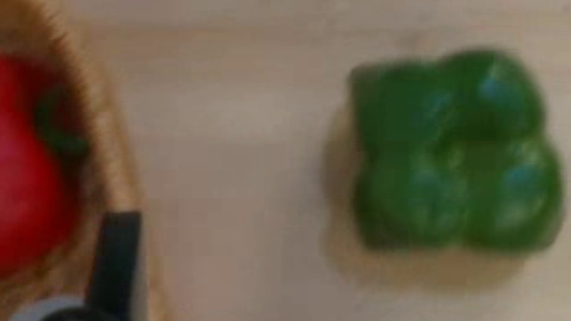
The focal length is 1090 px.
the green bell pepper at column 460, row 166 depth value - 31.1 centimeters
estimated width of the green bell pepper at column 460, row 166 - 5.2 centimeters
